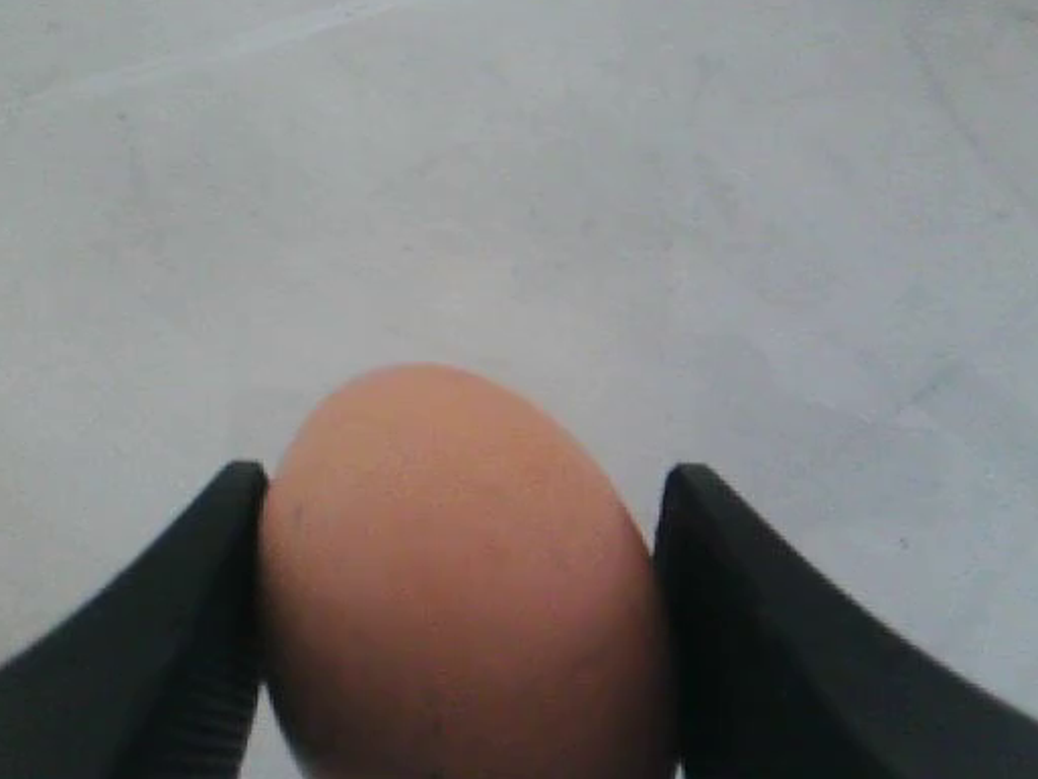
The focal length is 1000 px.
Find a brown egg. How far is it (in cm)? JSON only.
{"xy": [467, 631], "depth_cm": 8.4}
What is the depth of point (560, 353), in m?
0.156
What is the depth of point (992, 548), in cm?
15.0
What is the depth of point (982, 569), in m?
0.150
